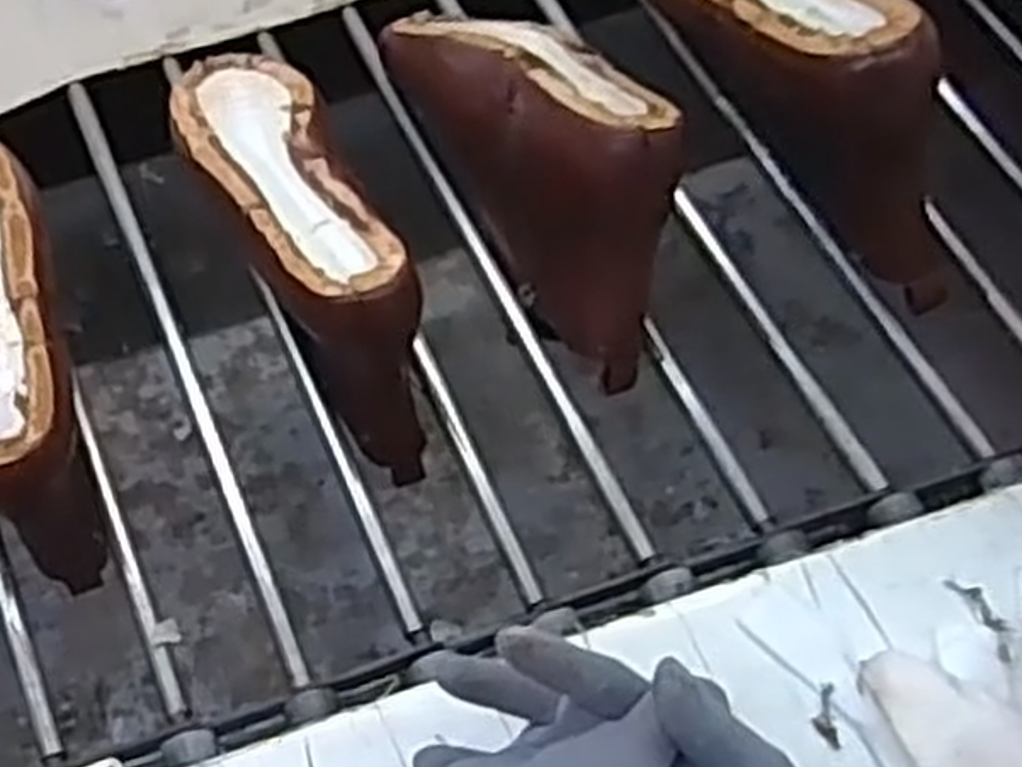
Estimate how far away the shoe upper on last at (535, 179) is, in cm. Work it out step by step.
Edge pixels: (402, 18), (626, 392)
Actual span ≈ 22.6 cm
Span in pixels = sqrt((626 - 402)^2 + (392 - 18)^2) = 436 px
Focal length ≈ 1290 px
Depth = focal length * actual span / span in pixels = 1290 * 22.6 / 436 = 66.9 cm
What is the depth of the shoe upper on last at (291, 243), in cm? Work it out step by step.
Edge pixels: (188, 68), (424, 473)
Actual span ≈ 24.7 cm
Span in pixels = sqrt((424 - 188)^2 + (473 - 68)^2) = 469 px
Depth = focal length * actual span / span in pixels = 1290 * 24.7 / 469 = 67.9 cm
